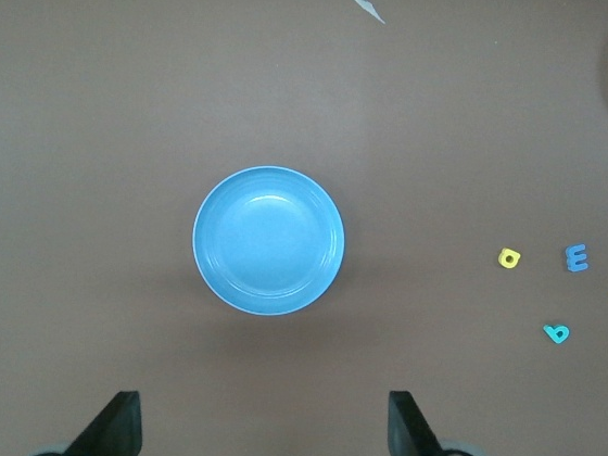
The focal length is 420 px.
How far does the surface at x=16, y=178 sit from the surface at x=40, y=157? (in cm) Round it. 4 centimetres
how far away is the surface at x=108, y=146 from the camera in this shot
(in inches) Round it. 22 inches
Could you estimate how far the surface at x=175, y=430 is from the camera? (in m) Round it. 0.60 metres
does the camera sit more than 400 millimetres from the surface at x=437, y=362 yep
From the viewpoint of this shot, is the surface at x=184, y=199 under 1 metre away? yep
